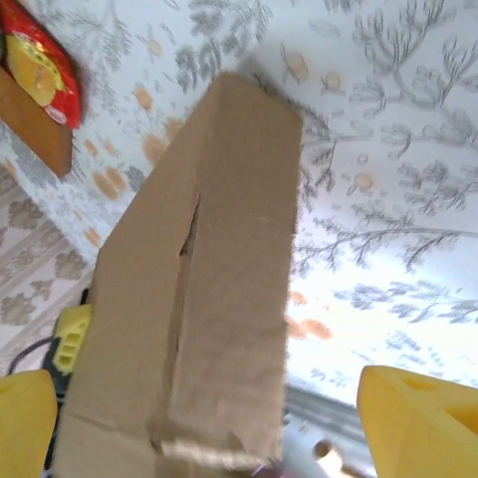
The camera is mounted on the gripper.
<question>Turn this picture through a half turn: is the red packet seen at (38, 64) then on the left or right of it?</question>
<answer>right</answer>
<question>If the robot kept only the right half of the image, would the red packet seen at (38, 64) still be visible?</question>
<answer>no</answer>
